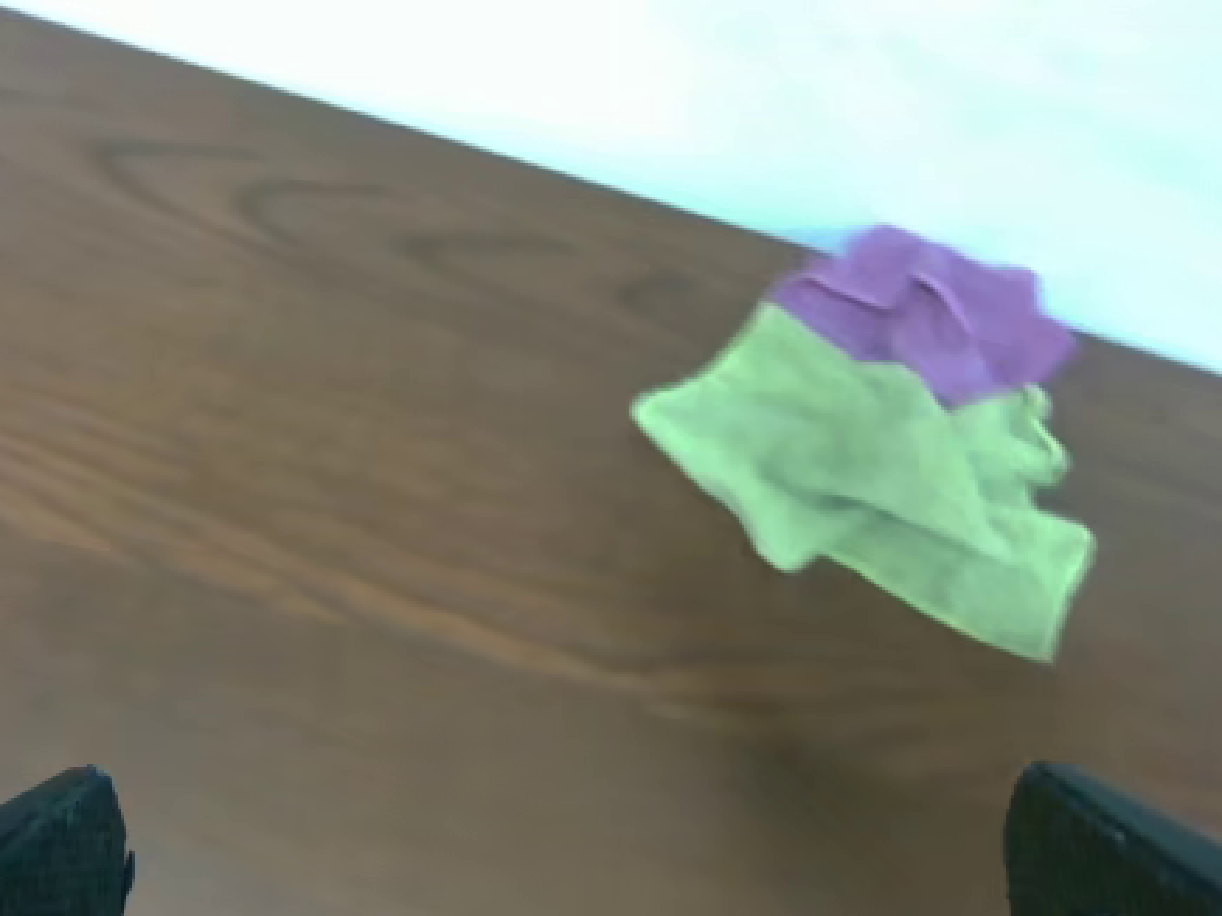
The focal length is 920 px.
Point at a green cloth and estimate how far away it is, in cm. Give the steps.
Position in the image: (875, 479)
Edge pixels: (662, 389), (1092, 545)
Size in the image = sqrt((1092 - 662)^2 + (545 - 389)^2) = 457 px
True size: about 25.7 cm
Distance from the camera = focal length * true size / size in the image = 920 * 25.7 / 457 = 51.7 cm
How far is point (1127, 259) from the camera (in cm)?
55.5
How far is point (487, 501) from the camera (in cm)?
47.8
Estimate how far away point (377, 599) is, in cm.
44.0
